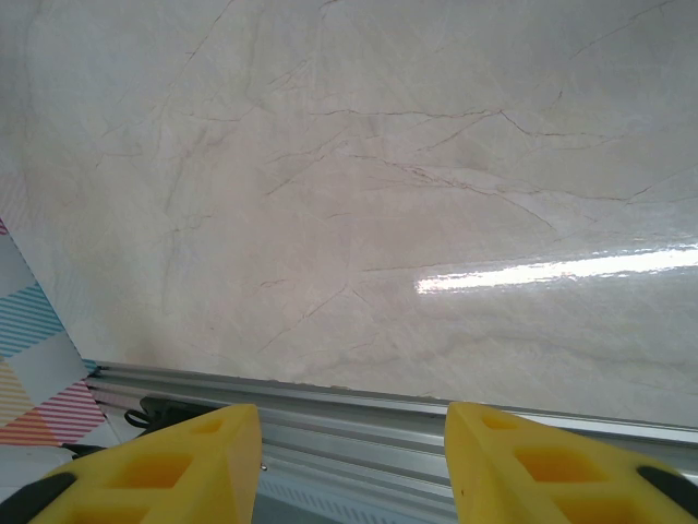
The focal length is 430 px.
which one closer to camera, point (40, 321) or point (486, 45)?
point (486, 45)

dist point (26, 373) to point (560, 37)? Give it in metres.
The distance is about 0.808 m.

Measure the straight-line distance from point (260, 150) to point (486, 45). Give it in metres.
About 0.150 m, straight-line.

Is point (530, 217) more in the foreground than point (429, 242)? Return a boolean.
True

What's the distance to point (560, 37) from the camera position? Give it in metres.
It's about 0.162 m away.

Point (26, 373) — depth? Give it in metres.
It's 0.663 m away.

